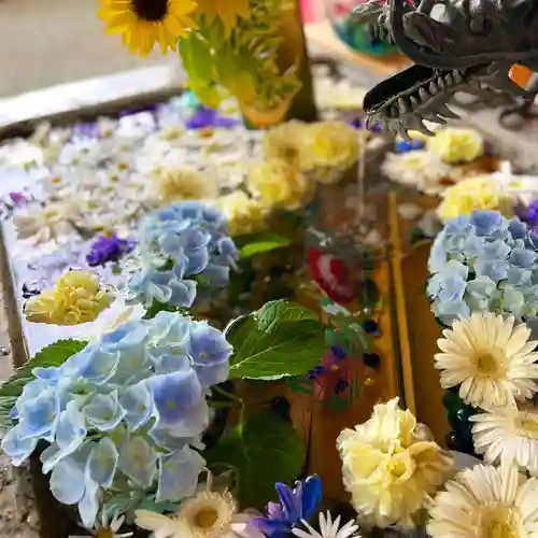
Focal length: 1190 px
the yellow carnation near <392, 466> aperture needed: 7.1 cm
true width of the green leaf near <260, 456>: 6.1 cm
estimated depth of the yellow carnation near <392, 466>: 76.2 cm
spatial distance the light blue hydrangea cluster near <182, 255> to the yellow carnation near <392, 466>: 25.4 cm
